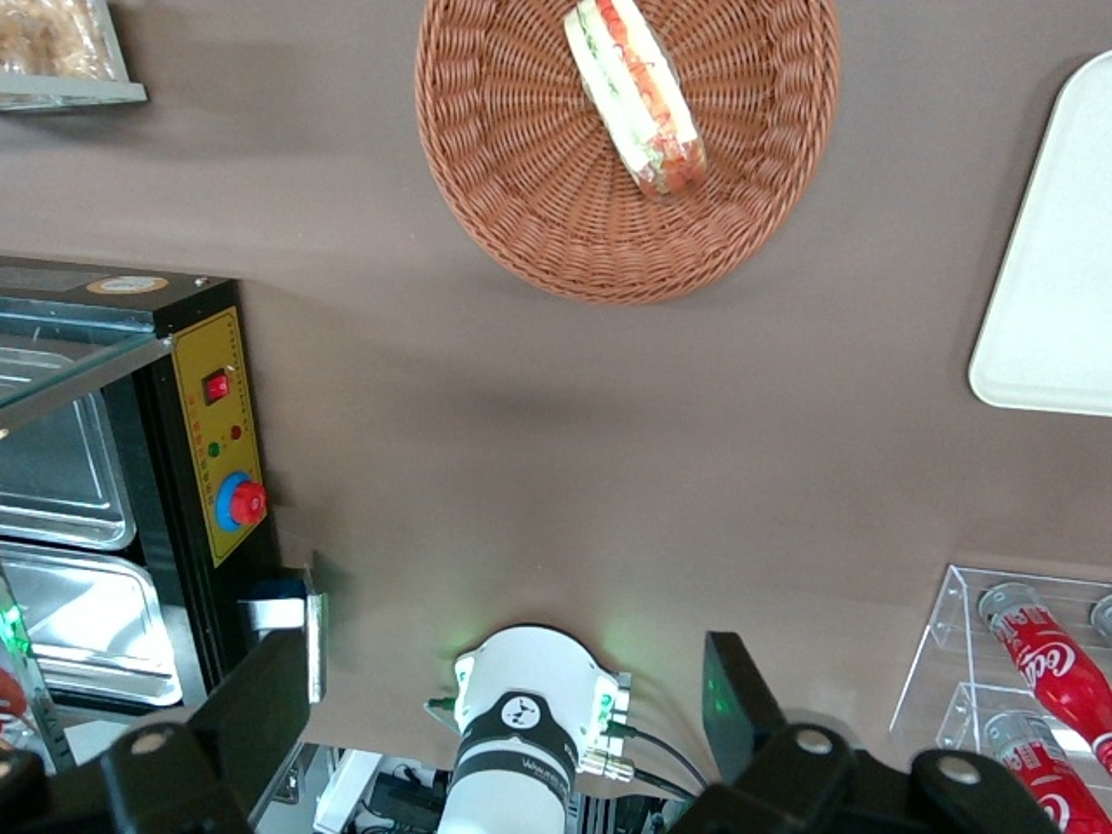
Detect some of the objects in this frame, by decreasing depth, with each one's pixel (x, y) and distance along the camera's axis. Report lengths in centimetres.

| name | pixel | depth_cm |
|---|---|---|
| clear acrylic bottle rack | [959, 678] | 70.4 |
| silver metal tray | [94, 624] | 69.4 |
| silver metal tray | [61, 482] | 62.9 |
| red soda bottle | [1022, 742] | 59.4 |
| white rectangular tray | [1045, 343] | 54.9 |
| red soda bottle | [1059, 673] | 54.8 |
| brown wicker basket | [513, 139] | 53.2 |
| white rectangular tray | [87, 87] | 51.3 |
| wrapped sandwich | [626, 72] | 43.0 |

